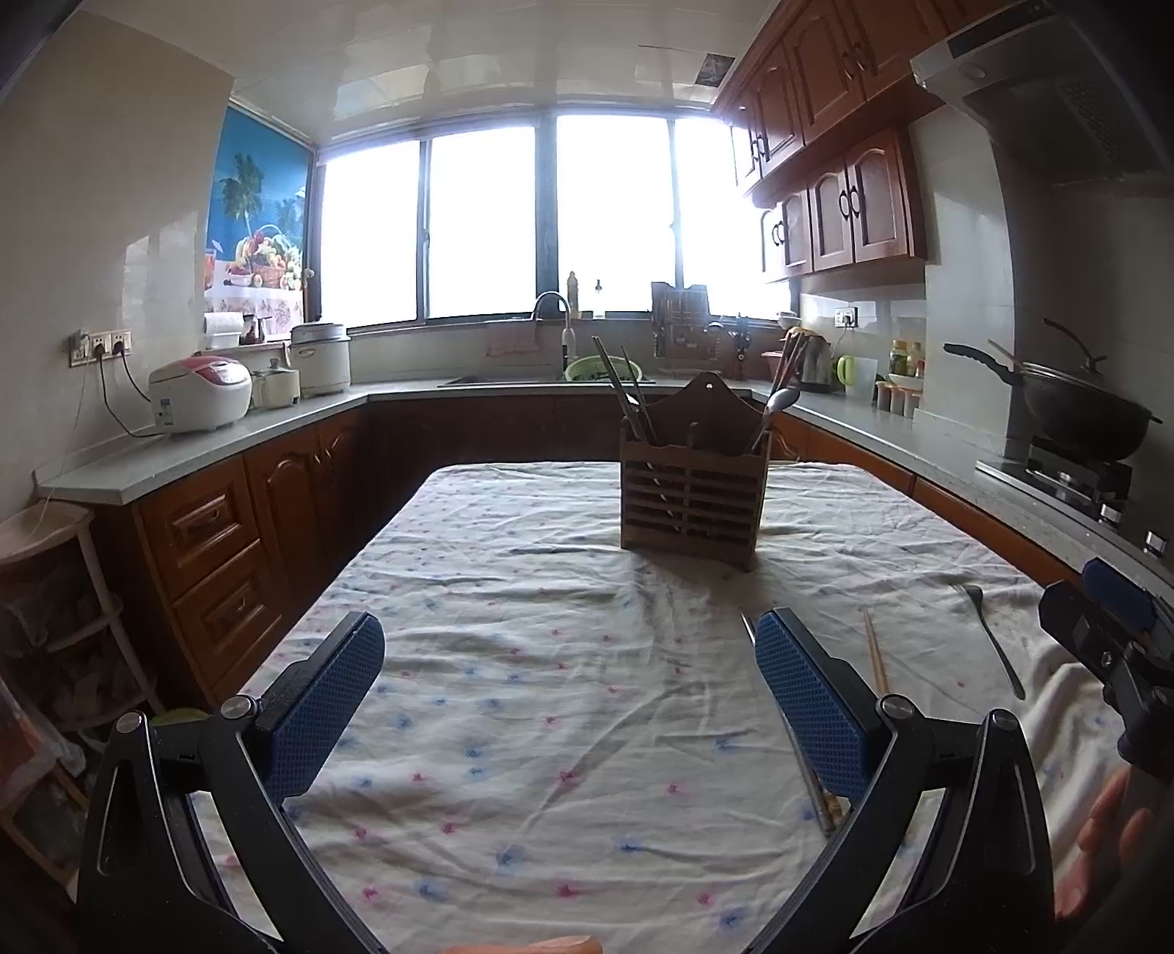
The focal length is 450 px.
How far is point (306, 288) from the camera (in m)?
2.07
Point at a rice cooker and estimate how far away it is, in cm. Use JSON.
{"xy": [320, 346], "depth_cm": 155.0}
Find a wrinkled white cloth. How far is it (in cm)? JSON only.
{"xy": [569, 750], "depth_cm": 22.4}
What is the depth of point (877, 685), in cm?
24.0
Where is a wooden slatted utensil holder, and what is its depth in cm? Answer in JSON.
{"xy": [690, 494], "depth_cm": 42.8}
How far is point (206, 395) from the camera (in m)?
0.93
